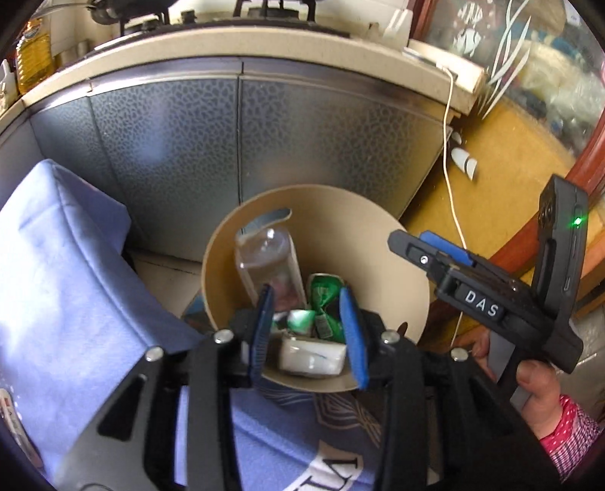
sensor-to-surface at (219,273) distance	21.0 cm
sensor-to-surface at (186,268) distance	82.2 cm
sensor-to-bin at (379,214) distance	25.7 cm
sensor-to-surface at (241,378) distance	6.8 cm
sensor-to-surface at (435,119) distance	30.8 cm
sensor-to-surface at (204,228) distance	61.1 cm
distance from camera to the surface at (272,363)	20.3 cm
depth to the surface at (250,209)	24.2 cm
